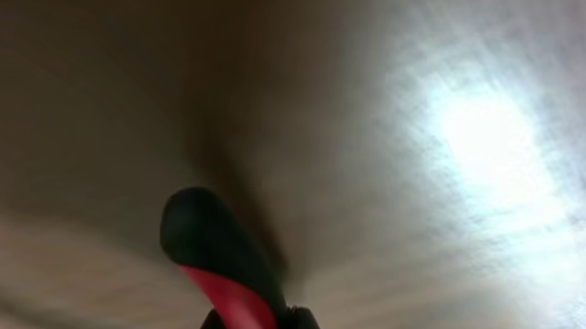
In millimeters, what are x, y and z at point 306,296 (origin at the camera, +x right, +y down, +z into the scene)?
(3, 33, 104)

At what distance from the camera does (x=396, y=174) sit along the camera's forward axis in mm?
84

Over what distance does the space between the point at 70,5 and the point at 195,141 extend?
3.0 centimetres

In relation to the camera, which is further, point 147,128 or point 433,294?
point 433,294

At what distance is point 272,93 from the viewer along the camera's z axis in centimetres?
7.4

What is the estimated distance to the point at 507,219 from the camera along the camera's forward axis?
91 millimetres

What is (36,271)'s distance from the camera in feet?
0.324

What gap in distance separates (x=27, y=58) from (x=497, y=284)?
0.111 meters

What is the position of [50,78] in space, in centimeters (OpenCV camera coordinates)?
(-4.3, -1.5, 7.2)

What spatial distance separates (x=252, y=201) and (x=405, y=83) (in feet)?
0.124

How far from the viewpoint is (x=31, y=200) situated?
8.7cm

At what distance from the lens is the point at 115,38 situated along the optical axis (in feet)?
0.222

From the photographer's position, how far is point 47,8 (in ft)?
0.214

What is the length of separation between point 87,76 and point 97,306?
0.215ft

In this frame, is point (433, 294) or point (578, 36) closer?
point (578, 36)

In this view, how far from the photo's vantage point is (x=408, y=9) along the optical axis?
0.067 m

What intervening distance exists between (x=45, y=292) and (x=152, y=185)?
1.95 inches

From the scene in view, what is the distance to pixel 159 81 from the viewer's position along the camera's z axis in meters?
0.072

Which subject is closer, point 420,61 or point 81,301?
point 420,61

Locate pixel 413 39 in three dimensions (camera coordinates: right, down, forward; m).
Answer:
(0.019, -0.020, 0.069)

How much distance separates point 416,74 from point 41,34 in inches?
2.47
